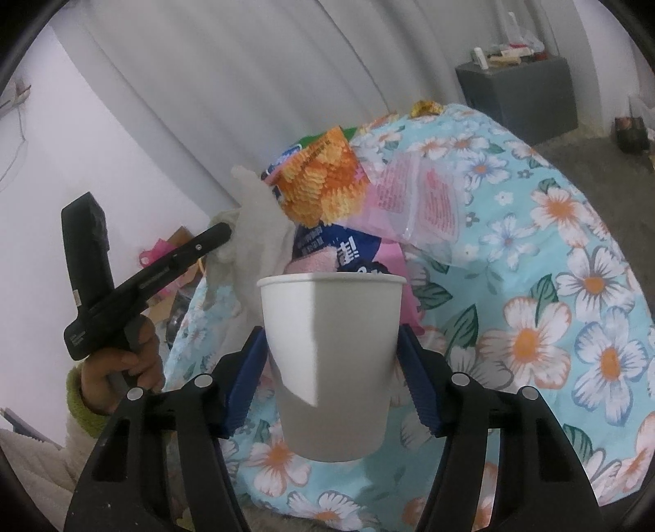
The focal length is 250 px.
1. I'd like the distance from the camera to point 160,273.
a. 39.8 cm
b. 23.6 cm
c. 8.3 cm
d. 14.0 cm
d
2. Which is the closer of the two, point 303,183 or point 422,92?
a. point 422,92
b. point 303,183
b
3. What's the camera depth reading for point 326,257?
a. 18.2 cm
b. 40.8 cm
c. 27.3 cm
a
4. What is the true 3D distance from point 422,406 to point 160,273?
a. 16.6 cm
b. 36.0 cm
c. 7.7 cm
a
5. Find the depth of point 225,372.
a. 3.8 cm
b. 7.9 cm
b
